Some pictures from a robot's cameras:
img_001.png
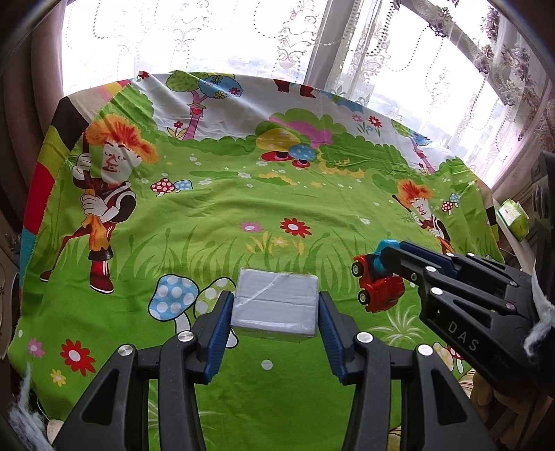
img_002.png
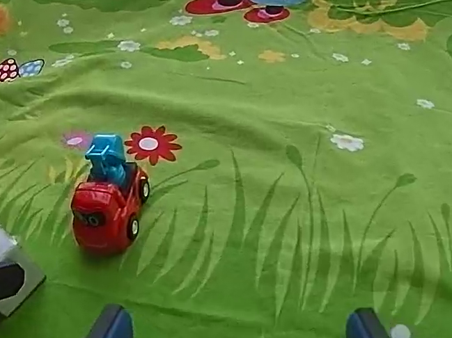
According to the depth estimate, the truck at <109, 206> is 21.2 centimeters from the camera.
